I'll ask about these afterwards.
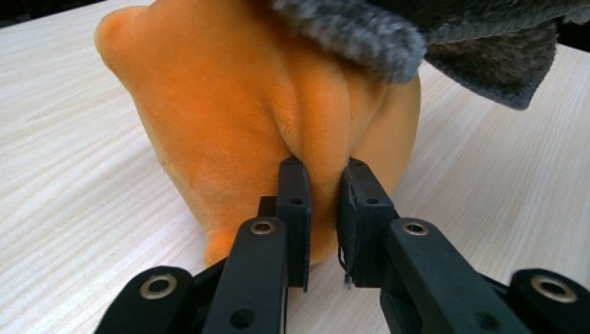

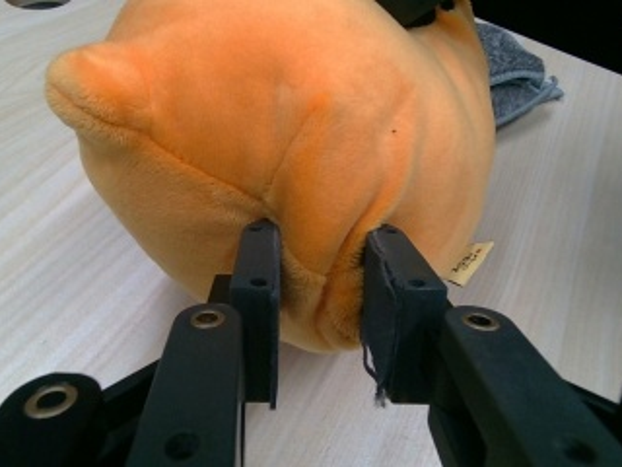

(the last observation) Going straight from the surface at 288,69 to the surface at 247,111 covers 2 cm.
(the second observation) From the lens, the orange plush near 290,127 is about 9 cm away.
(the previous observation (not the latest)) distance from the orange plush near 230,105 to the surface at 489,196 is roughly 16 cm
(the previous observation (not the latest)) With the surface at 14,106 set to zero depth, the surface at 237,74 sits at -11 cm.
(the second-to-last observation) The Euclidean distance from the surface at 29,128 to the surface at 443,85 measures 32 cm.
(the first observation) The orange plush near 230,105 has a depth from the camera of 11 cm.
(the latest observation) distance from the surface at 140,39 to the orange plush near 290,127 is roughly 4 cm
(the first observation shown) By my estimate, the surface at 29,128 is 21 cm from the camera.
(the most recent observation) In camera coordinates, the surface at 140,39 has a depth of 9 cm.
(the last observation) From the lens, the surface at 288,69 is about 10 cm away.
